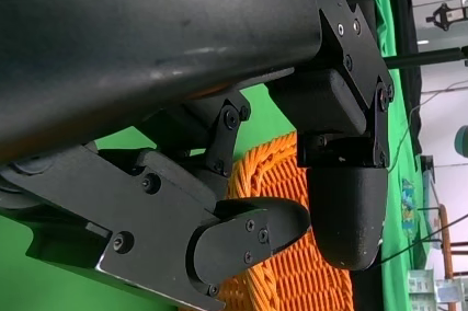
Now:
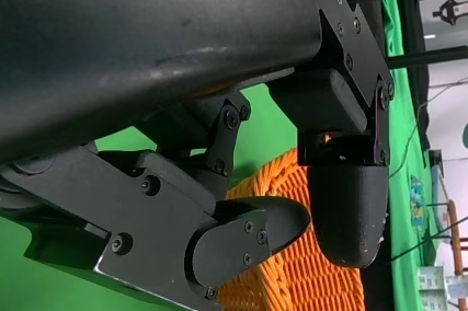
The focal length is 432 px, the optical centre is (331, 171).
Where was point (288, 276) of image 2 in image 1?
[276, 270]
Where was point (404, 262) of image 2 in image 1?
[395, 264]
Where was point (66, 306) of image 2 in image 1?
[39, 287]
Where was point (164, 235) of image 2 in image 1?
on the gripper
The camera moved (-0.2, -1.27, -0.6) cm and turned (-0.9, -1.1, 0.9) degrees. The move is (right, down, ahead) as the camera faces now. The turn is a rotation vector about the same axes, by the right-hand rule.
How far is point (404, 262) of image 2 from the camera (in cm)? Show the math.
Same point in image 1: (395, 264)
Lens distortion: small
Corrected for the turn = (395, 264) rotated by (0.9, 1.1, -0.9) degrees = (405, 256)
Shift in y = 256 - 262 = -6 px, too small to triangulate
Depth by eye ≈ 91.4 cm
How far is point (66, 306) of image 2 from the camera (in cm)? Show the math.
Same point in image 1: (39, 287)
Lens distortion: too large to triangulate
Depth by eye ≈ 21.0 cm
